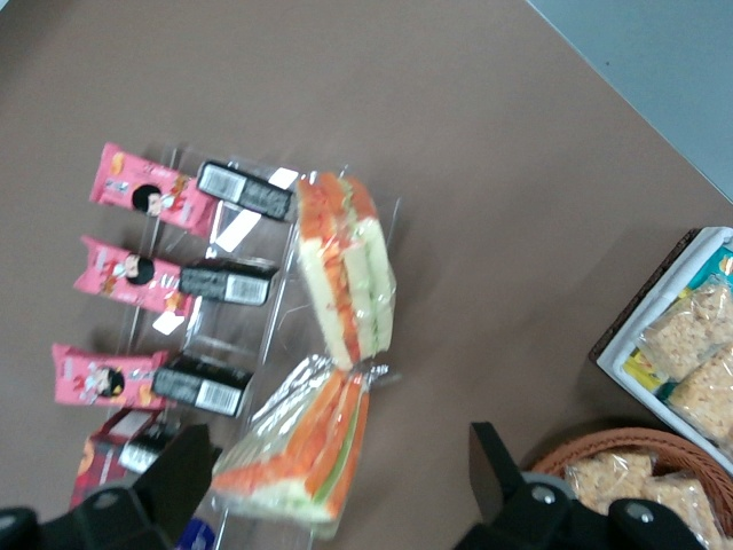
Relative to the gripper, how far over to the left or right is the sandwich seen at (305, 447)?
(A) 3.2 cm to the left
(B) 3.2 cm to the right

A

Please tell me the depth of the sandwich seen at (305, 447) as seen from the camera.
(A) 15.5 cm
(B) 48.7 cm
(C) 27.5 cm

C

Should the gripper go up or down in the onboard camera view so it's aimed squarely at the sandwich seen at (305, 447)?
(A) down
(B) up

A

